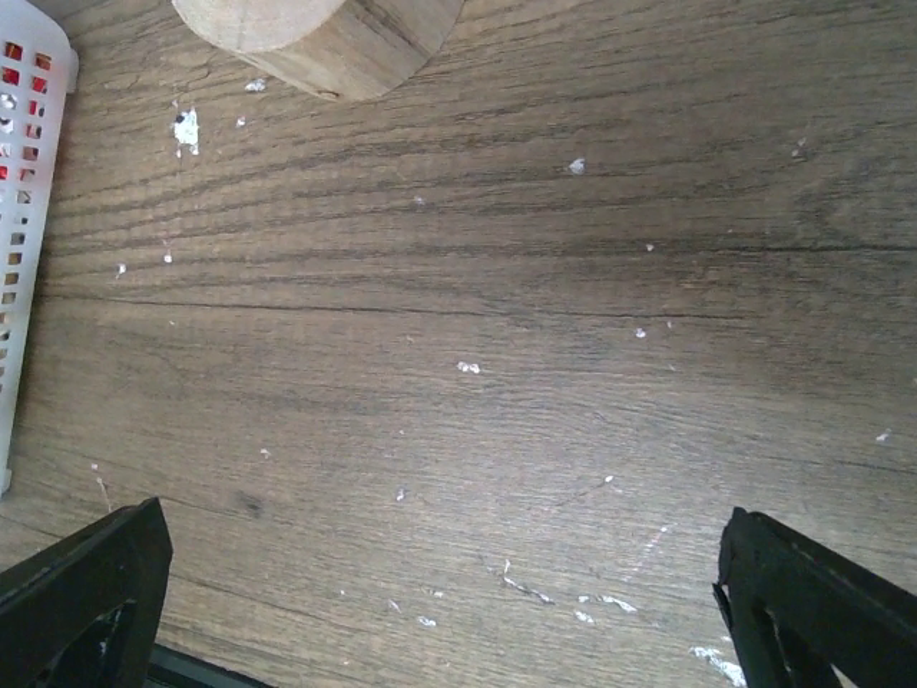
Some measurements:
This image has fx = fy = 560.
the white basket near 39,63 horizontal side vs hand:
Left
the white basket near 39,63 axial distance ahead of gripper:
21.0 centimetres
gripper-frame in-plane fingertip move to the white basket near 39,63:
19.5 centimetres left; 8.0 centimetres up
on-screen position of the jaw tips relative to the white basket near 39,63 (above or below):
Below
